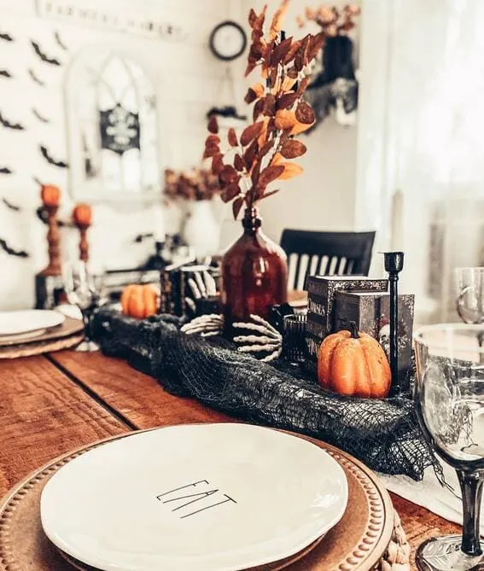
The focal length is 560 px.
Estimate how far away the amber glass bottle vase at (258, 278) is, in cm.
105.8
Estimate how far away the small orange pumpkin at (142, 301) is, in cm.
133.1
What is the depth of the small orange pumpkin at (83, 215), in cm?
308.2
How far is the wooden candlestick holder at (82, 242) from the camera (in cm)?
311.7
